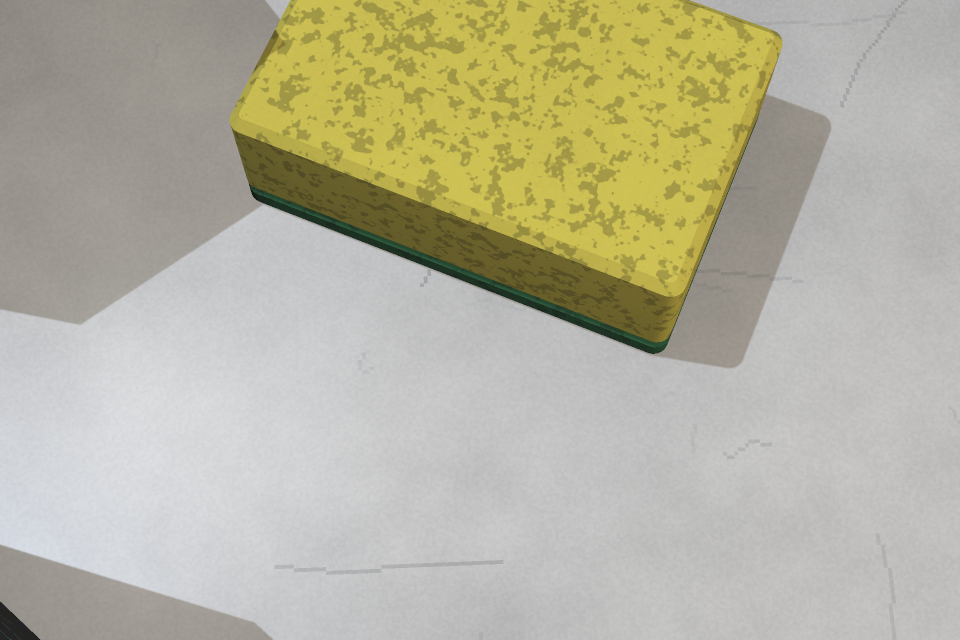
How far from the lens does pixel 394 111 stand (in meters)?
0.32

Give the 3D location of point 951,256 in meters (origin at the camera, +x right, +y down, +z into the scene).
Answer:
(0.097, -0.013, 0.345)

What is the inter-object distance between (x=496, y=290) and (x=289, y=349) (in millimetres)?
43

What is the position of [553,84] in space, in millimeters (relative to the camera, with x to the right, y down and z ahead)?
(14, -45, 319)

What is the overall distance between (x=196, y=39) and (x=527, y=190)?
3.69 inches

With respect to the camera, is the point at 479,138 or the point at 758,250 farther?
the point at 758,250

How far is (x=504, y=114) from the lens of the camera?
31.7cm

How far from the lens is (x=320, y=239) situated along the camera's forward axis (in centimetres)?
34.6

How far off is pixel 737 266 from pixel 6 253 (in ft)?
0.49

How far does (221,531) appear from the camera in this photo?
32.5 cm

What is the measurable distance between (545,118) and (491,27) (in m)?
0.02

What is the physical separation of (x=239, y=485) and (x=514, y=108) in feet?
0.30

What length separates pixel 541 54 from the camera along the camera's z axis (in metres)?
0.32

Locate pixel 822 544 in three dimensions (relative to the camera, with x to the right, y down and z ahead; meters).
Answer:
(0.066, 0.043, 0.324)

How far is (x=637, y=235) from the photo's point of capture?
1.012 feet

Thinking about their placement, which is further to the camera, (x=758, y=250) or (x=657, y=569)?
(x=758, y=250)

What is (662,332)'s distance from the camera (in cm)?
32.5

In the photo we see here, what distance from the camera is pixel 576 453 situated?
0.33 meters

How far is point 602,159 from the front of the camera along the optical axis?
31.4cm

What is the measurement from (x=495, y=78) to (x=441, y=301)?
0.05 meters

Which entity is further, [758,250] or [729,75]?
[758,250]
